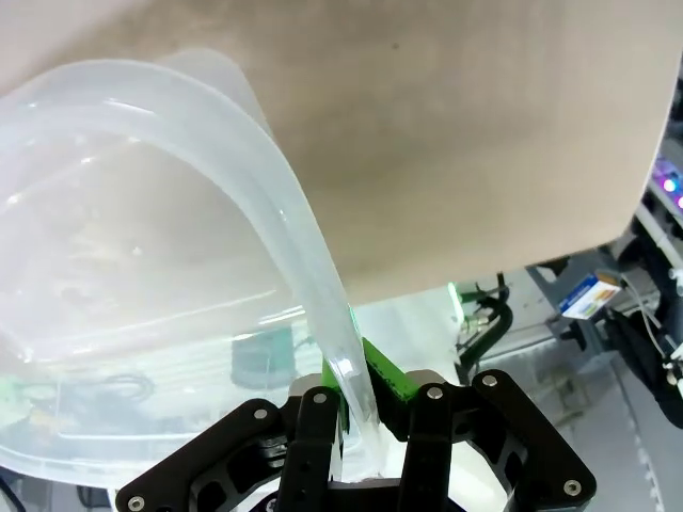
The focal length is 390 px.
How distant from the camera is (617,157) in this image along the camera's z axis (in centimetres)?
19.6

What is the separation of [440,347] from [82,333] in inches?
12.30

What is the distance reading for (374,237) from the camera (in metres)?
0.224

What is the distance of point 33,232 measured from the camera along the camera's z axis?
17.0 centimetres

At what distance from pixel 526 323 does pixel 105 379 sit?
2.386 m

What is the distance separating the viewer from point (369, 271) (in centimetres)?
24.6

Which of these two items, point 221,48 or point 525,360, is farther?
point 525,360

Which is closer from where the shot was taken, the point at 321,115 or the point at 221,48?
the point at 221,48

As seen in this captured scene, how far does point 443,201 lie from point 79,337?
0.873ft

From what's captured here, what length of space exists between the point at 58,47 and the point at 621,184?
12.97 inches

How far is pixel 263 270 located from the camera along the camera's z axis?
0.213m

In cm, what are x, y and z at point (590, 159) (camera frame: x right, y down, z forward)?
(15.2, -6.4, 19.7)

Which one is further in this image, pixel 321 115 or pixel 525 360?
pixel 525 360

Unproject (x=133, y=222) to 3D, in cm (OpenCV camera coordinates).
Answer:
(-10.5, -2.1, 17.5)

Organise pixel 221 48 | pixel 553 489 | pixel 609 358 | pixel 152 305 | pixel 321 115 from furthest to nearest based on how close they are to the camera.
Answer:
pixel 609 358 > pixel 152 305 > pixel 321 115 > pixel 221 48 > pixel 553 489

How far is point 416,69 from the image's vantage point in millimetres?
149

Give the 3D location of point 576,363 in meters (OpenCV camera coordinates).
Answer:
(1.522, 0.646, 2.136)

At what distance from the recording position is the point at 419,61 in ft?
0.478

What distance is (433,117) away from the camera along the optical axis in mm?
168

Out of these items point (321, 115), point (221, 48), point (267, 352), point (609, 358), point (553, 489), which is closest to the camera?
point (553, 489)

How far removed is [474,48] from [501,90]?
27mm

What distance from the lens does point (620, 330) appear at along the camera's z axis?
180.6cm

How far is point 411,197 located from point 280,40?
0.108 metres
